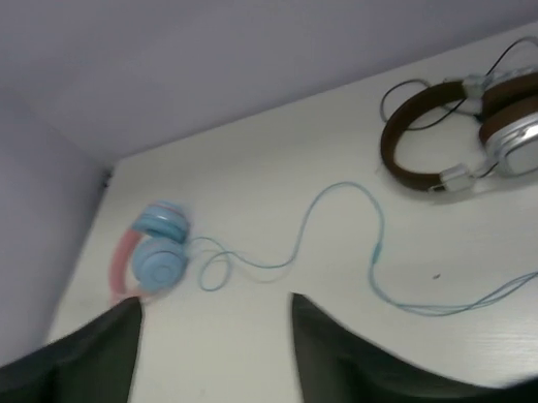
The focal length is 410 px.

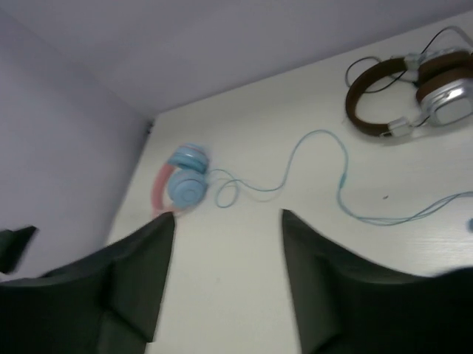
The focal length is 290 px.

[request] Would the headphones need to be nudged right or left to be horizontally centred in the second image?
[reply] left
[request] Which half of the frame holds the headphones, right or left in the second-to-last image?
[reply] right
